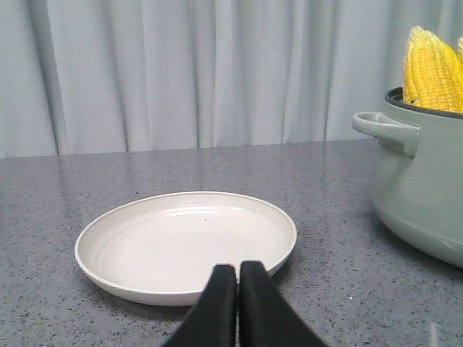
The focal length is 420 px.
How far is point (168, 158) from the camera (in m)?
0.72
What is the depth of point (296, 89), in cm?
75.9
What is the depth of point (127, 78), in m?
0.74
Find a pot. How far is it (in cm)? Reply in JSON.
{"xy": [443, 194], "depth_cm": 33.1}
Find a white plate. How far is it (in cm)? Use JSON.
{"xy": [152, 250], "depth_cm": 40.0}
